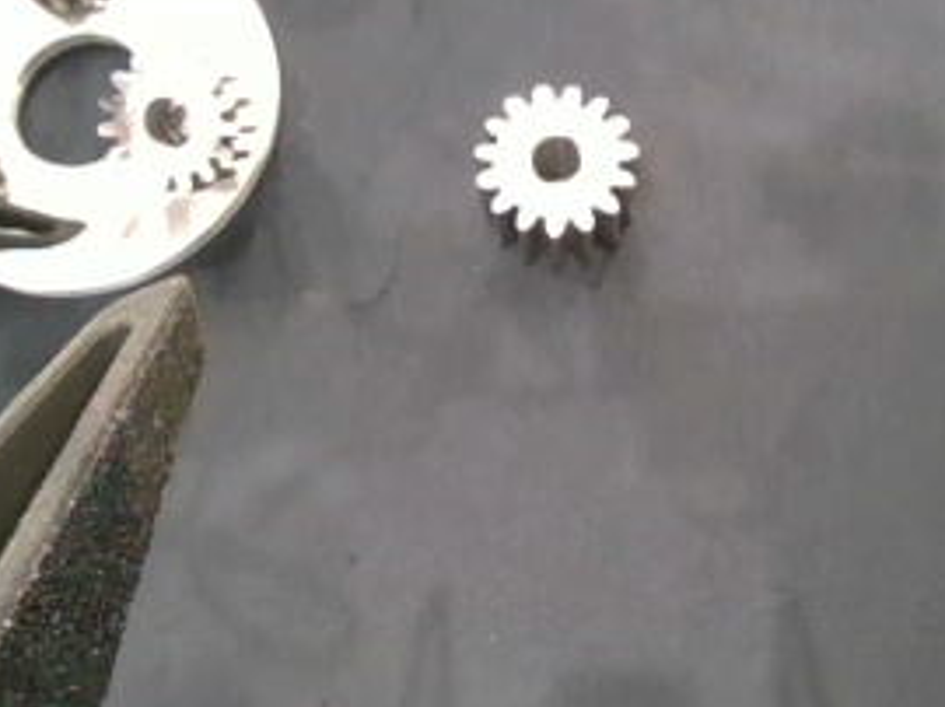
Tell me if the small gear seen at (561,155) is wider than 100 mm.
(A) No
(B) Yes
A

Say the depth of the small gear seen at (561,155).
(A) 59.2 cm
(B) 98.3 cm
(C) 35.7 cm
C

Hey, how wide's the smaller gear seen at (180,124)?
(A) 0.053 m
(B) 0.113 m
A

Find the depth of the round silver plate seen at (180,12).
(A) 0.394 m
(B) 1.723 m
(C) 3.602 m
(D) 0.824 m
A

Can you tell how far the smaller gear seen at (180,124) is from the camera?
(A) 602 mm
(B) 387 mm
B

